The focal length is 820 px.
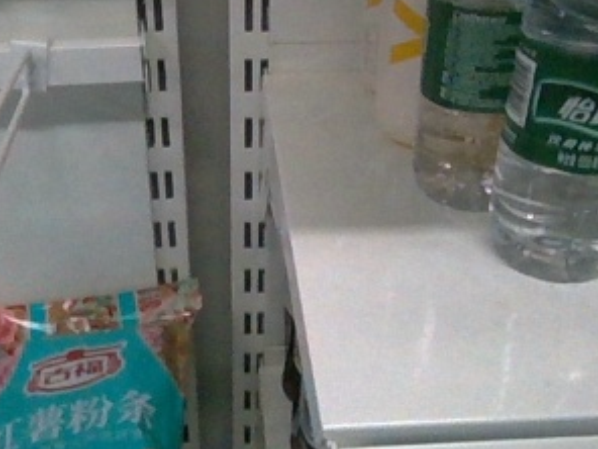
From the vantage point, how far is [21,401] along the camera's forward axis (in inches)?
23.69

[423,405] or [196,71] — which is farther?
[196,71]

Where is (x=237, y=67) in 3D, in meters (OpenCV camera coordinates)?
(-0.046, -0.118, 0.601)

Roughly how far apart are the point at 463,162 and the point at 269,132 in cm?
14.2

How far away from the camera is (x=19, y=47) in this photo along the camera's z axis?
0.532 metres

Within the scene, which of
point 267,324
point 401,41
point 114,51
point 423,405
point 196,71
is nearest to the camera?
point 423,405

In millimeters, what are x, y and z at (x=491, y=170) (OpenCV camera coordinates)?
(101, -29, 435)

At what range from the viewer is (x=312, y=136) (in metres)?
0.519

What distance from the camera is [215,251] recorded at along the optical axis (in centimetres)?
71.0

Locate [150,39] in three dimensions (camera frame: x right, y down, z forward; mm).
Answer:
(-109, -136, 584)

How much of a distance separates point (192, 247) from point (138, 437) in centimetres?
19.6

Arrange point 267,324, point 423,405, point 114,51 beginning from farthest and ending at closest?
point 267,324 → point 114,51 → point 423,405

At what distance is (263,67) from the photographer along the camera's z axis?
604mm

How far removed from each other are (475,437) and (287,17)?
35.1 centimetres

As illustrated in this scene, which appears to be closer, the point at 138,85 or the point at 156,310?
the point at 138,85

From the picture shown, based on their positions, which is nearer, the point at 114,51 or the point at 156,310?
the point at 114,51

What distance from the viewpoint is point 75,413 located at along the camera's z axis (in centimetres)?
57.4

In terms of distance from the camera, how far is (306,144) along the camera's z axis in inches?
20.14

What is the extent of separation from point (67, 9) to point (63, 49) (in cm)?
3.1

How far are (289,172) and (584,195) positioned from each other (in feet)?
0.575

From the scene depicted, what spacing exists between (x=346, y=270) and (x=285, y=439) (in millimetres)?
329

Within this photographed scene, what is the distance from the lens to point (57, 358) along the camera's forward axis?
633 mm

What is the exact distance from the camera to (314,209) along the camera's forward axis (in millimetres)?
455
